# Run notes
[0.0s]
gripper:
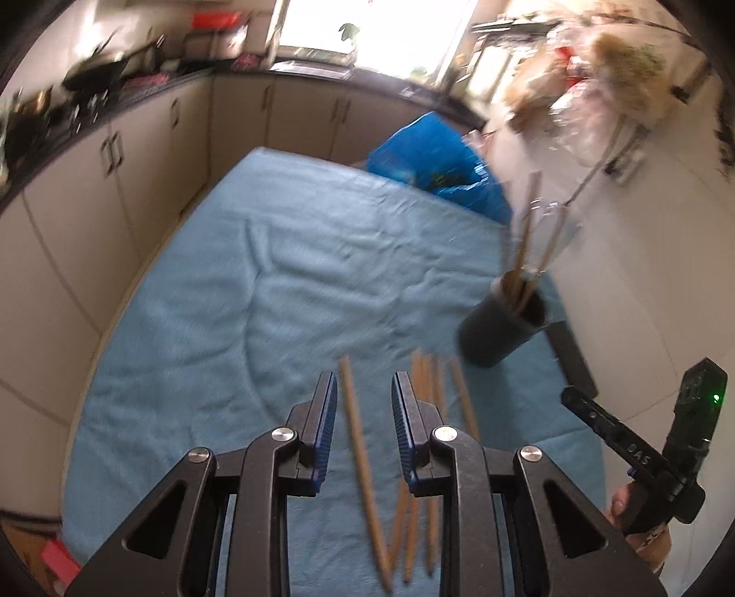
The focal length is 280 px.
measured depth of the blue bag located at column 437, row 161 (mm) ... 752
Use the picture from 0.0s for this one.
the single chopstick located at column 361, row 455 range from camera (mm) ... 231
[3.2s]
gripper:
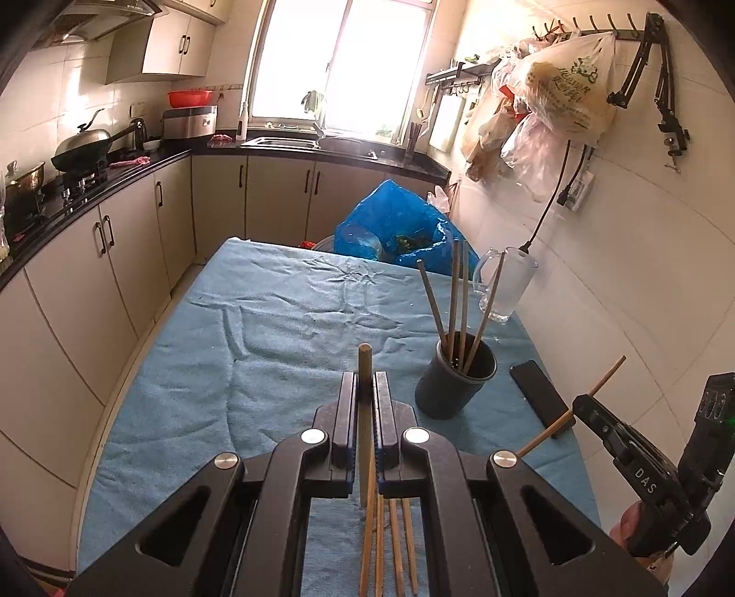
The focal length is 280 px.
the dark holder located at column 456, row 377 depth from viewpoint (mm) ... 305
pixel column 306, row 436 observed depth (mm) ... 79
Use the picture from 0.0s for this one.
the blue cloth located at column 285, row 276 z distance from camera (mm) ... 327
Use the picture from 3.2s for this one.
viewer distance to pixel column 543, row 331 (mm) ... 643
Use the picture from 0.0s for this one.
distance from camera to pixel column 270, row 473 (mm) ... 62
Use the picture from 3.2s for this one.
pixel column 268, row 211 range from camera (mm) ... 1448
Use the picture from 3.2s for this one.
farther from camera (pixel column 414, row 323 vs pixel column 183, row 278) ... pixel column 183, row 278
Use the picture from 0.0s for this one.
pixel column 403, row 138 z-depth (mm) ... 661
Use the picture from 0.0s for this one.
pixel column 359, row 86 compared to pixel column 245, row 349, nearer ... pixel column 245, row 349
